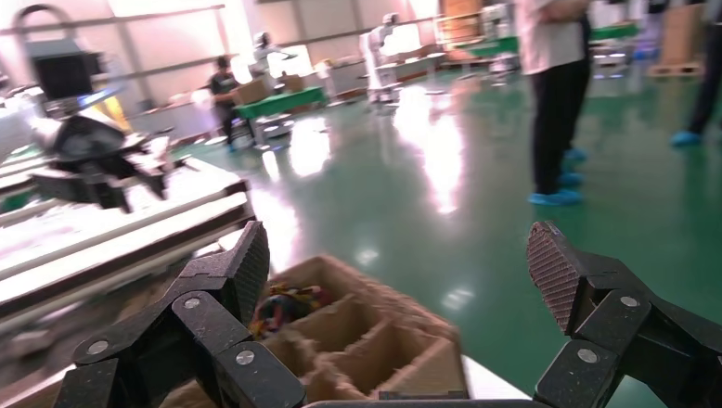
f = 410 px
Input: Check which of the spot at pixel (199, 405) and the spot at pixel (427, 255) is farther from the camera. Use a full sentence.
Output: Of the spot at pixel (199, 405) and the spot at pixel (427, 255), the one farther from the camera is the spot at pixel (427, 255).
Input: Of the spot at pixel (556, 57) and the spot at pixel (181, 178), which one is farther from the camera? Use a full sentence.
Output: From the camera's viewpoint, the farther of the spot at pixel (181, 178) and the spot at pixel (556, 57) is the spot at pixel (556, 57).
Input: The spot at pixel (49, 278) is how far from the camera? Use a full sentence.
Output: Measured from the camera, the spot at pixel (49, 278) is 1.04 metres away.
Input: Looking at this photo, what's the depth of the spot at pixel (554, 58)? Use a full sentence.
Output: In this image, the depth of the spot at pixel (554, 58) is roughly 2.42 metres.
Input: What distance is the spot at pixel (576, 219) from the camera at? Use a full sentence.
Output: Looking through the camera, the spot at pixel (576, 219) is about 2.60 metres away.
